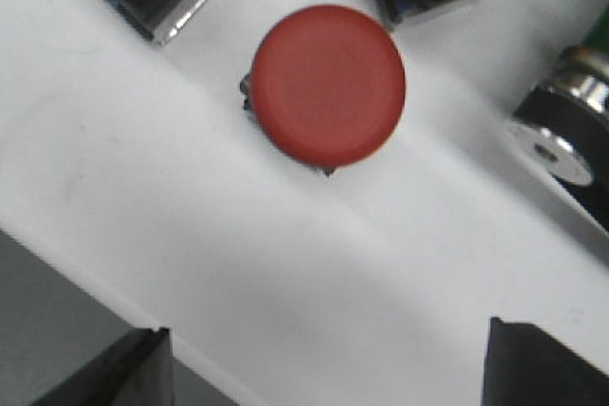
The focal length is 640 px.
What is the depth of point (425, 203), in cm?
23.5
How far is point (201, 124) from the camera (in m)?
0.23
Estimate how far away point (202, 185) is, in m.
0.23
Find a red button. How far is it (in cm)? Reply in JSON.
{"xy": [328, 79], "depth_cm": 15.5}
